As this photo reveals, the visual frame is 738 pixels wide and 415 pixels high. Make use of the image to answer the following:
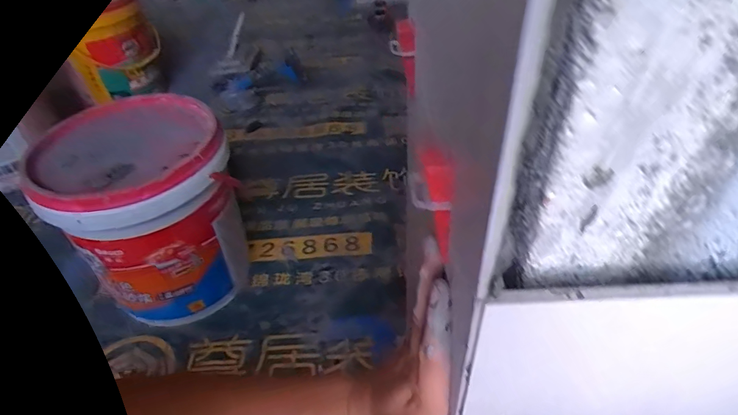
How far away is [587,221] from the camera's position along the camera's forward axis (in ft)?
0.637

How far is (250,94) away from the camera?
134.1cm

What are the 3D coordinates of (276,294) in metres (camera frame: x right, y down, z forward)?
(-0.185, 0.174, 0.898)

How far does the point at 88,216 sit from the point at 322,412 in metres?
0.478

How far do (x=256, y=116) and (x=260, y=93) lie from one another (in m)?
0.072

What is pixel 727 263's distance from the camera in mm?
216

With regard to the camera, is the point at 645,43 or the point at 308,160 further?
the point at 308,160

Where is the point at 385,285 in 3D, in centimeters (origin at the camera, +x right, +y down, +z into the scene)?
(3.3, 16.2, 92.9)

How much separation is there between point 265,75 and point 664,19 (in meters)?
1.310

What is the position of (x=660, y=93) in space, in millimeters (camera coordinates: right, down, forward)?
(99, -39, 153)

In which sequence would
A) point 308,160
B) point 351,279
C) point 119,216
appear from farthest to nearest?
1. point 308,160
2. point 351,279
3. point 119,216

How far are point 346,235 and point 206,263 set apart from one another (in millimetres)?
317

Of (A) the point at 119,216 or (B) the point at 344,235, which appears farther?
(B) the point at 344,235

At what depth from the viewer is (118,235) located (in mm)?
673

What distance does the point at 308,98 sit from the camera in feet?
4.627

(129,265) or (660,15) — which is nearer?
(660,15)

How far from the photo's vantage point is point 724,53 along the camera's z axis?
0.145 m

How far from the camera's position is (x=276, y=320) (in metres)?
0.856

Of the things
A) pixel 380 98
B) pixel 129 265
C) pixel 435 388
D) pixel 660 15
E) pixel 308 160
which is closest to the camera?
pixel 660 15

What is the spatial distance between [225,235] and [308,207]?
28.2cm

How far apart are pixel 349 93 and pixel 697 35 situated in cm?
134.0

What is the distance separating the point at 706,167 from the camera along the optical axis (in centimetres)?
17.5

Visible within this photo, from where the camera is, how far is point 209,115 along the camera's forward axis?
78.6cm
